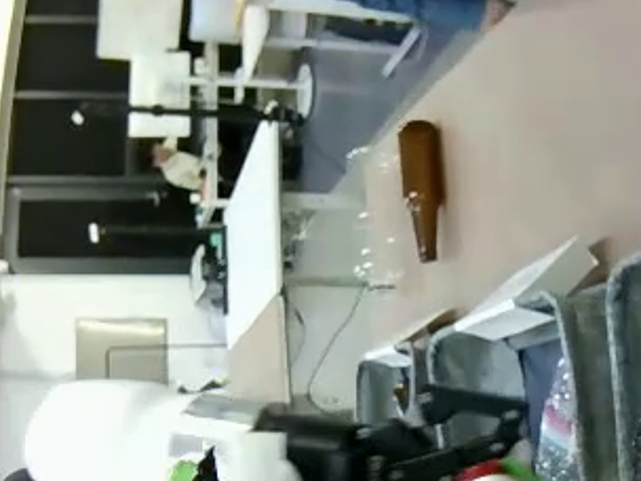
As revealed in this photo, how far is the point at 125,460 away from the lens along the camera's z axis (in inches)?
17.36

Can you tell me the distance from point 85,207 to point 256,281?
11.369ft

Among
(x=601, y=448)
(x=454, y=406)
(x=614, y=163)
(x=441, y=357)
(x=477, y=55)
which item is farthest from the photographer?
(x=477, y=55)

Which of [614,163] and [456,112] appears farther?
[456,112]

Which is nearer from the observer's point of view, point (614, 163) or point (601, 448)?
point (601, 448)

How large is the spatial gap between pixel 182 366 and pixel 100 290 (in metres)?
0.83

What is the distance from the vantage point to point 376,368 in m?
1.14

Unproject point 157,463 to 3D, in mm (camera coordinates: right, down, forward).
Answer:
(-95, 126, 422)

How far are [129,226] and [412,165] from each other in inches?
190.91

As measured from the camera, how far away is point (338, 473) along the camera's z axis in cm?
39.5

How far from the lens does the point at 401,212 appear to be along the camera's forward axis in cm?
117.1

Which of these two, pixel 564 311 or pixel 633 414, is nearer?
pixel 633 414

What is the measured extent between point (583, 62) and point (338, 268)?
185.8 centimetres

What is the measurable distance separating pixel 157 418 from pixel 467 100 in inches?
25.88

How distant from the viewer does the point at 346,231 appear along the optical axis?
2510 mm

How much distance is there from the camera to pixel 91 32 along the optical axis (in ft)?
18.84

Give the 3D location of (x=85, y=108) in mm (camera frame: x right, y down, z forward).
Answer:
(-1810, -1013, 5683)

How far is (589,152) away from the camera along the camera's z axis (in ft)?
2.26

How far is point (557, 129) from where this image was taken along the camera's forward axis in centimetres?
74.4

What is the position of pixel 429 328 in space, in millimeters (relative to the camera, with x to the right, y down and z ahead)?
(141, 114, 991)

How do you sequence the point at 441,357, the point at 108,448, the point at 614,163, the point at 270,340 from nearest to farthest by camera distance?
the point at 108,448
the point at 614,163
the point at 441,357
the point at 270,340

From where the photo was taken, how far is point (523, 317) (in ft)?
2.12

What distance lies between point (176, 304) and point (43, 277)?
1.03m
